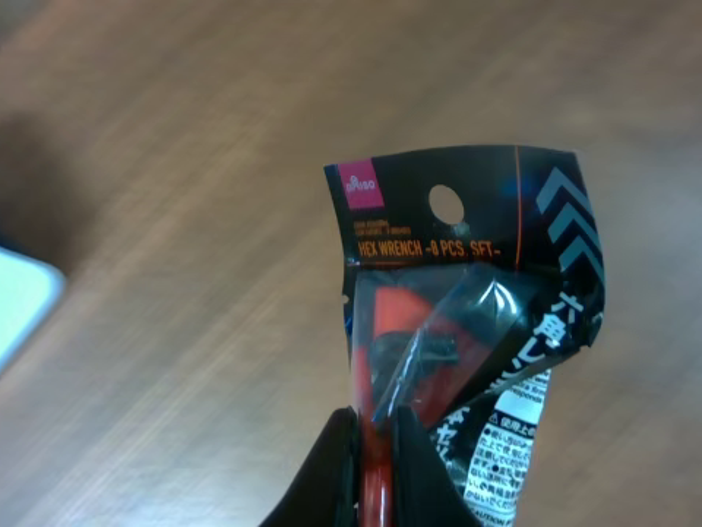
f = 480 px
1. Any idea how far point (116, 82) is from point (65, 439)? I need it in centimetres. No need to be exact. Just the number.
20
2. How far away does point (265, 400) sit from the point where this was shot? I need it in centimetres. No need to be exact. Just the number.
23
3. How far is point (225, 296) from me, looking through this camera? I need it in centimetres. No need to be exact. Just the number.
25
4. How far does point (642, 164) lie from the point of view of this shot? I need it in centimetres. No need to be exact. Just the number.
22
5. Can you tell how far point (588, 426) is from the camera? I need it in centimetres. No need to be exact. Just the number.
21
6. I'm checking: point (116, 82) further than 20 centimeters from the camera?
yes
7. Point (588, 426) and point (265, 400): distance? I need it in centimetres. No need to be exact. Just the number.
15
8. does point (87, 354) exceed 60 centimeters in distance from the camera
no
